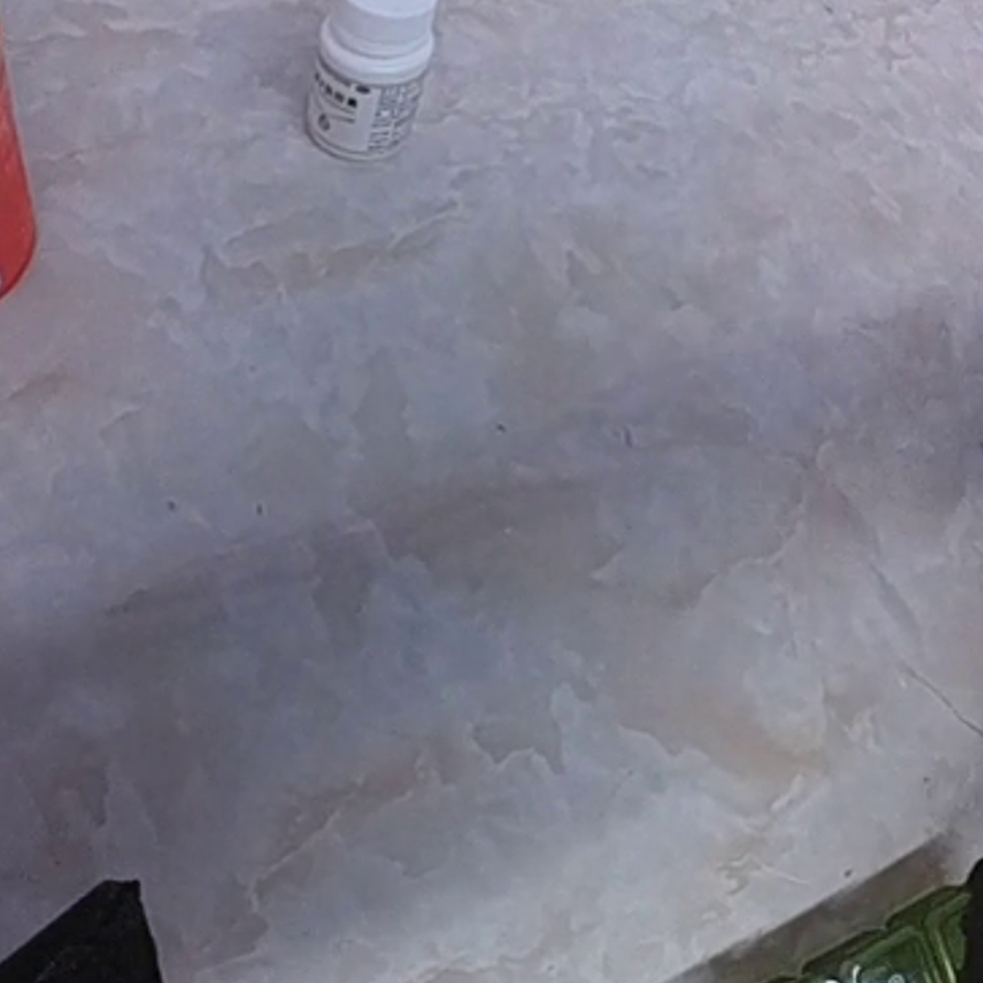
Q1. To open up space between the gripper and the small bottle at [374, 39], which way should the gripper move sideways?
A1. right

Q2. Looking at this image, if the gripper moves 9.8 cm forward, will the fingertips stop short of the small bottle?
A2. yes

